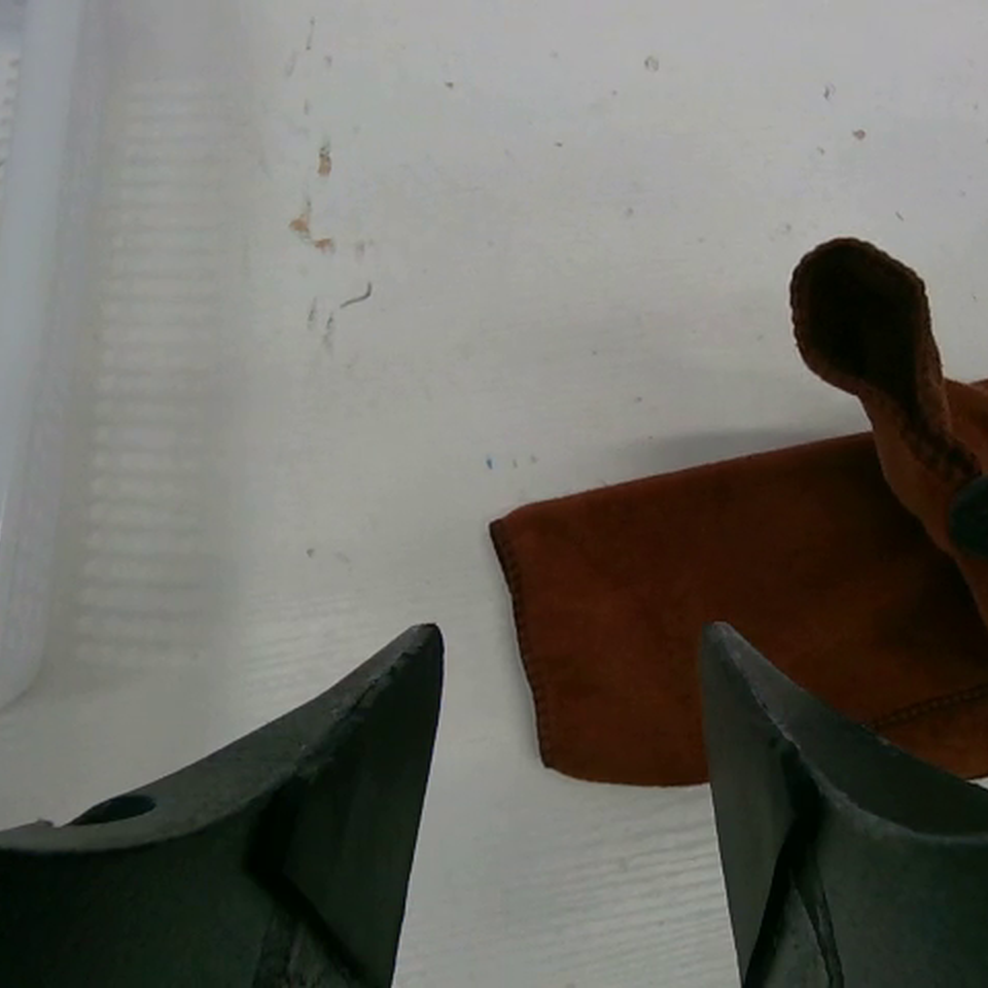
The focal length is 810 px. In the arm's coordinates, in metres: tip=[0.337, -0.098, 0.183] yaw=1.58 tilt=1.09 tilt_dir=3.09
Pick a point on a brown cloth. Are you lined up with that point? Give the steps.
Brown cloth: at (816, 546)
Going straight down, the gripper lands at: (536, 668)
Gap right in the picture ≈ 0.114 m
Gap up in the picture ≈ 0.051 m
Picture right, in the arm's axes = (cos(yaw), sin(yaw)) = (cos(1.58), sin(1.58)) = (-0.009, 1.000)
Picture up, in the arm's axes = (-sin(yaw), cos(yaw)) = (-1.000, -0.009)
Move = gap right × picture right + gap up × picture up = 0.114 × (-0.009, 1.000) + 0.051 × (-1.000, -0.009) = (-0.052, 0.114) m
Goal = tip + move = (0.337, -0.098) + (-0.052, 0.114) = (0.285, 0.016) m
Distance to move = √((-0.052)² + 0.114²) = 0.125 m
Lined up (within 0.02 m)? 0.125 ≥ 0.02, so no
